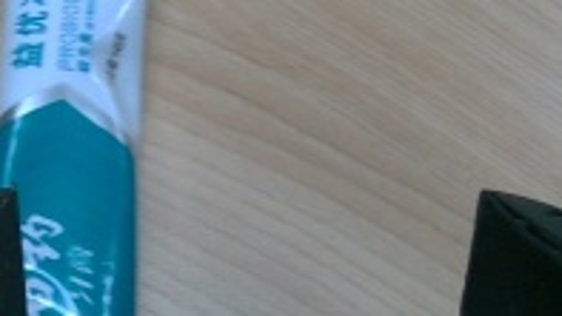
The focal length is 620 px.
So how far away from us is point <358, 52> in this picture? Around 199mm.
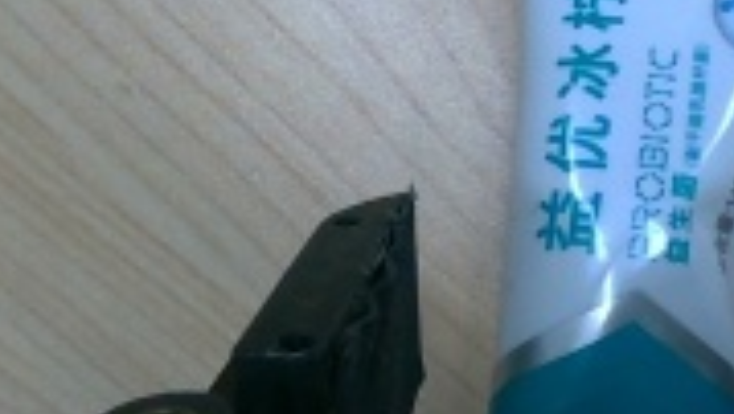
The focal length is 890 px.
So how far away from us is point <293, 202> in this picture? Around 136mm.
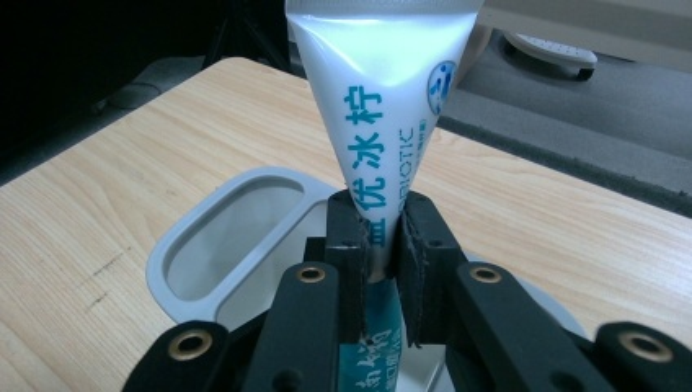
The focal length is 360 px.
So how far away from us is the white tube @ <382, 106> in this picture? Around 73mm.
